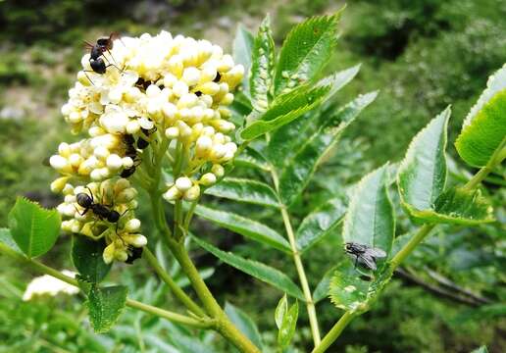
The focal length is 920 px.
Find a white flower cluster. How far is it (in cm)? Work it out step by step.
Pixel: (145, 118)
Edge pixels: (69, 229), (208, 41)
Size in the image = sqrt((208 - 69)^2 + (229 - 41)^2) = 234 px
Real size ≈ 4.2 cm
Depth = focal length * real size / size in the image = 920 * 4.2 / 234 = 16.5 cm
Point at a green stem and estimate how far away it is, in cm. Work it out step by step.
Pixel: (298, 266)
Edge pixels: (273, 168), (318, 344)
Size in the image = sqrt((318 - 273)^2 + (344 - 168)^2) = 182 px
Real size ≈ 3.7 cm
Depth = focal length * real size / size in the image = 920 * 3.7 / 182 = 18.7 cm
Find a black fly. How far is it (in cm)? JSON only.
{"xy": [364, 254], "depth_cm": 16.6}
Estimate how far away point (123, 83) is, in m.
0.162
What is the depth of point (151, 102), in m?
0.158
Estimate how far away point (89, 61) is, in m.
0.167
